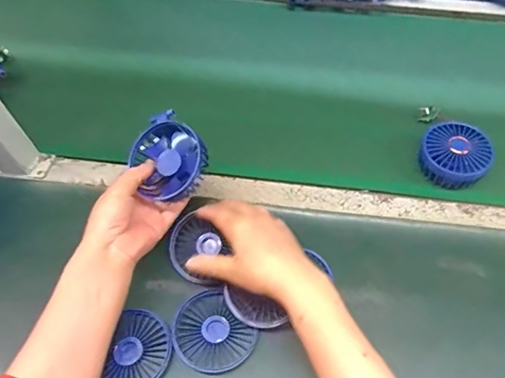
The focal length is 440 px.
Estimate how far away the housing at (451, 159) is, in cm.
58.2
